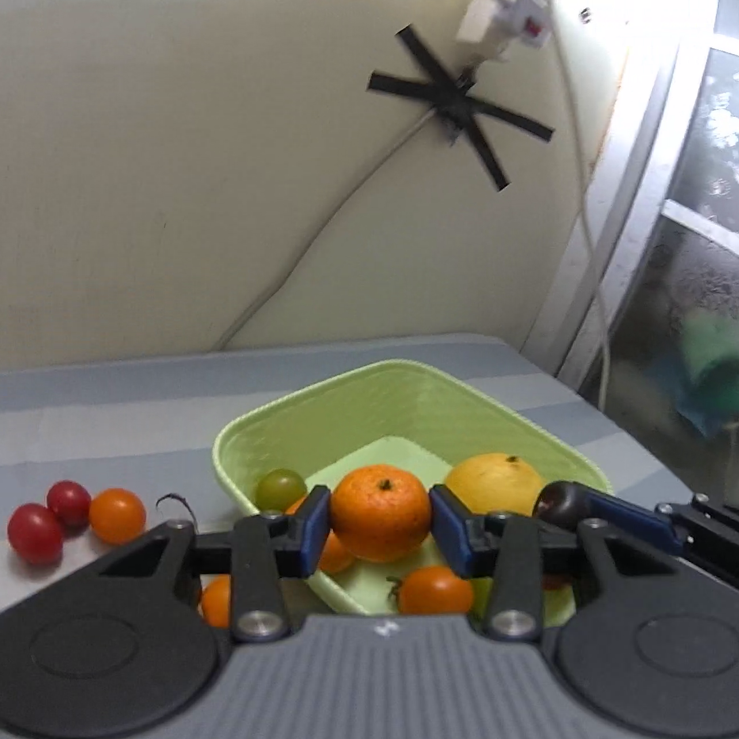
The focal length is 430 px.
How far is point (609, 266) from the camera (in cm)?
50.0
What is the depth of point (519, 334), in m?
0.573
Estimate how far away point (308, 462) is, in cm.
24.1
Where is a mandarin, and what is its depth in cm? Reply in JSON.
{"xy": [380, 513], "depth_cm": 12.5}
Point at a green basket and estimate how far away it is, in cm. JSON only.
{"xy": [284, 420], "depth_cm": 21.9}
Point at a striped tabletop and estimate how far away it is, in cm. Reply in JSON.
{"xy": [60, 426], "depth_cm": 22.2}
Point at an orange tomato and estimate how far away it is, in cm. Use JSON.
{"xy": [434, 590], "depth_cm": 16.3}
